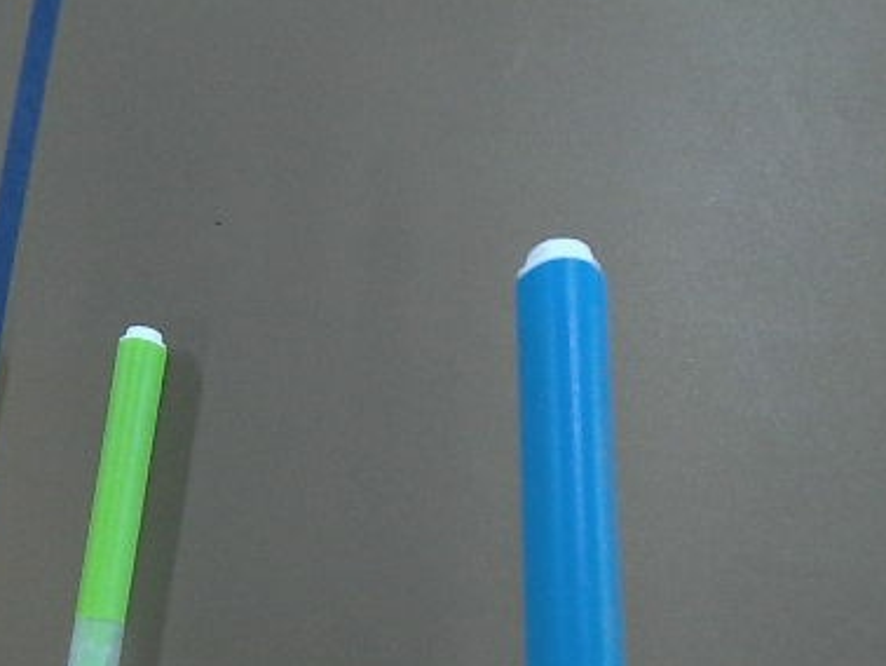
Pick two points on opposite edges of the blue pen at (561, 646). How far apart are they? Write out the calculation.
True size ≈ 1.4 cm
Endpoints: (527, 648), (621, 643)
Apparent size = √((621 - 527)² + (648 - 643)²) = 94 px
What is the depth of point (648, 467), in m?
0.345
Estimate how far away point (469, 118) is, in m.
0.374
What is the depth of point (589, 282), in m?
0.171
